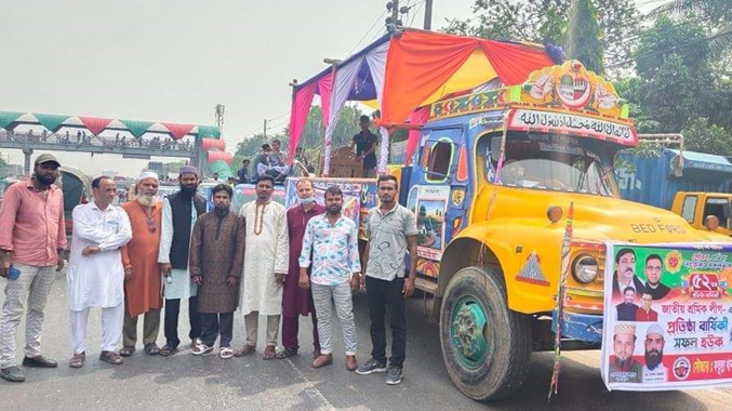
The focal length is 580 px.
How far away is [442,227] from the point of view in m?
5.44

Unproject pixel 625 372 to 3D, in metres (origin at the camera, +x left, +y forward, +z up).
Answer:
(-1.62, 3.59, -1.04)

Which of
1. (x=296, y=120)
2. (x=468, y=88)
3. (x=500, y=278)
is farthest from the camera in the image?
(x=296, y=120)

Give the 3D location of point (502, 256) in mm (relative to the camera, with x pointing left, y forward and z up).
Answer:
(-1002, 4235, -378)

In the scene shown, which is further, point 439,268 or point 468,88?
point 468,88

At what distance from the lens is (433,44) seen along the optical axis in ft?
25.7

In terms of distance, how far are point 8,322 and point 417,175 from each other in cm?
384

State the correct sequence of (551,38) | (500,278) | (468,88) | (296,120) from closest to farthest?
(500,278) → (468,88) → (296,120) → (551,38)

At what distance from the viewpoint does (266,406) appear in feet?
14.0

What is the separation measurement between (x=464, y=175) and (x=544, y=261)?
159 centimetres

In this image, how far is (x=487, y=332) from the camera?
4375 mm

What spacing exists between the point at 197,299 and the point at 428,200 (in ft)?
8.00

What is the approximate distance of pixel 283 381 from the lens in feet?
15.9

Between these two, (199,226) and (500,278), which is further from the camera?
(199,226)

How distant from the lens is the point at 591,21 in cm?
1547

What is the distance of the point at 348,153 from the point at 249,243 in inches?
188

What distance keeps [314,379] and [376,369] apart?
59cm

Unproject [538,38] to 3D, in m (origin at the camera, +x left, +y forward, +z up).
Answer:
(-5.81, 19.39, 5.61)

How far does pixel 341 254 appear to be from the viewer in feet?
17.0

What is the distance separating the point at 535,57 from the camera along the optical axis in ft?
28.1

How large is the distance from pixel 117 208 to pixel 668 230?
4.58 m

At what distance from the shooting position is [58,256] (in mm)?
5016

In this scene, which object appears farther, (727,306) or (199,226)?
(199,226)
